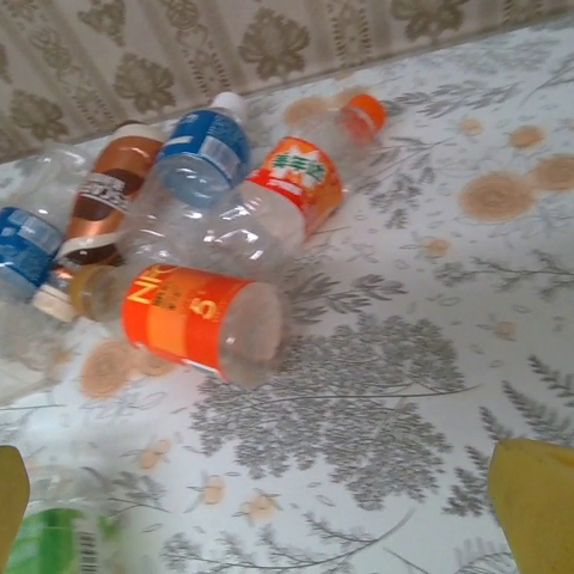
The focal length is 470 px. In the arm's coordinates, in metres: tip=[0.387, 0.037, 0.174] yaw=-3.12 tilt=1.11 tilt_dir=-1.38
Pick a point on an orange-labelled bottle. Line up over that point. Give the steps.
Orange-labelled bottle: pixel (200, 318)
Spot straight below the gripper: (371, 555)
Offset right in the picture ≈ -0.062 m
Offset up in the picture ≈ 0.105 m
Picture right, in the arm's axes = (cos(yaw), sin(yaw)) = (cos(-3.12), sin(-3.12)) = (-1.000, -0.022)
Picture up, in the arm's axes = (-sin(yaw), cos(yaw)) = (0.022, -1.000)
Move = offset right × picture right + offset up × picture up = -0.062 × (-1.000, -0.022) + 0.105 × (0.022, -1.000) = (0.064, -0.104) m
New position = tip + move = (0.387, 0.037) + (0.064, -0.104) = (0.451, -0.067) m
Length of the move = √(0.064² + (-0.104)²) = 0.122 m
Lined up to begin with (within 0.02 m)? 0.122 ≥ 0.02, so no
